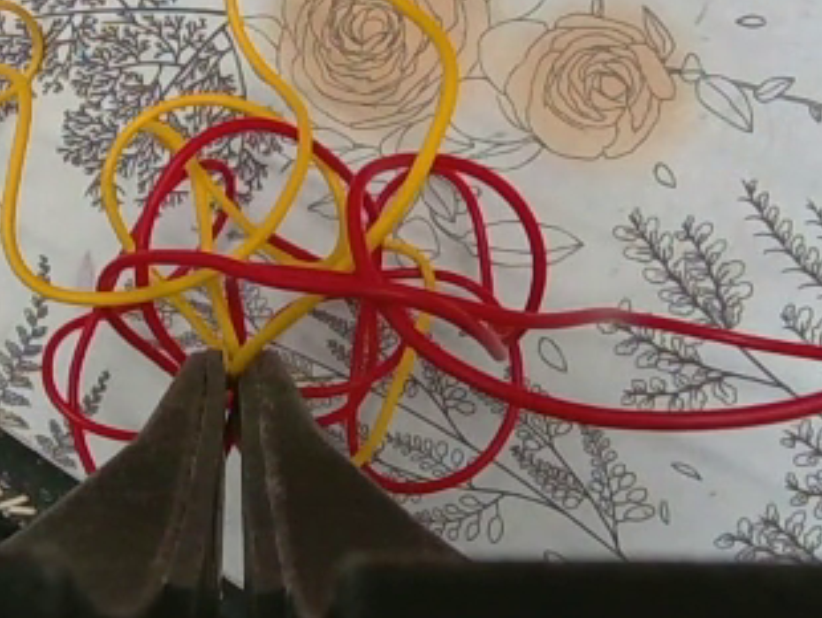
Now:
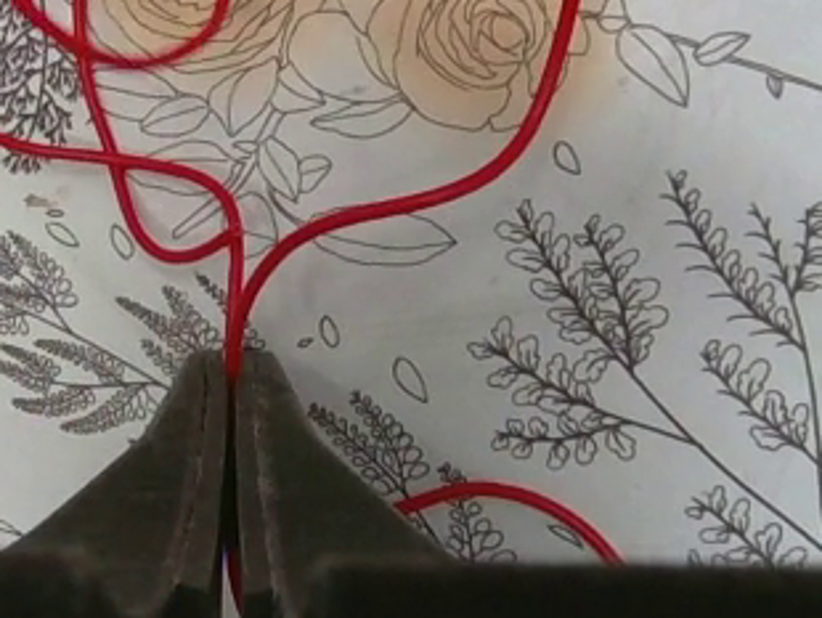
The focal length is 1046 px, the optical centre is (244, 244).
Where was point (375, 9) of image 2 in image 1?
[510, 74]
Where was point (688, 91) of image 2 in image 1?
[752, 121]
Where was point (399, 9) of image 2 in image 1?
[528, 74]
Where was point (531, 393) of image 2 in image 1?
[650, 358]
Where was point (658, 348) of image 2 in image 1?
[748, 314]
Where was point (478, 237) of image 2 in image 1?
[600, 239]
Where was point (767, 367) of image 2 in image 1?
out of view
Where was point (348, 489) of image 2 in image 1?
on the gripper
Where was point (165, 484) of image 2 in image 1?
on the gripper
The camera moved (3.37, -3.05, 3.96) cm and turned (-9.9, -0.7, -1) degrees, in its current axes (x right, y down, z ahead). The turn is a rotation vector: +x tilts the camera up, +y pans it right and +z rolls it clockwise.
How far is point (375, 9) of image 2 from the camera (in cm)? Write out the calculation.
Same point in image 1: (510, 74)
Lens distortion: small
Corrected for the turn = (510, 74) rotated by (9.9, 0.7, 1) degrees = (541, -115)
Disparity in x = 541 - 375 = 166 px
Pixels from centre = 541 - 244 = 297 px
Depth = (focal length · move right - pixels from centre · move ahead) / disparity = (1046 · 3.37 - 297 · 3.96) / 166 = (3525.02 - 1176.12) / 166 = 2348.9 / 166 = 14.2 cm
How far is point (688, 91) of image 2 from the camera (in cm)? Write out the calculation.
Same point in image 1: (752, 121)
Lens distortion: small
Corrected for the turn = (752, 121) rotated by (9.9, 0.7, 1) degrees = (790, -60)
Disparity in y = -60 - 91 = -151 px
Pixels from centre = -60 - 244 = -304 px
Depth = (focal length · move down - pixels from centre · move ahead) / disparity = (1046 · (-3.05) - (-304) · 3.96) / (-151) = (-3190.3 - (-1203.84)) / (-151) = -1986.46 / (-151) = 13.2 cm
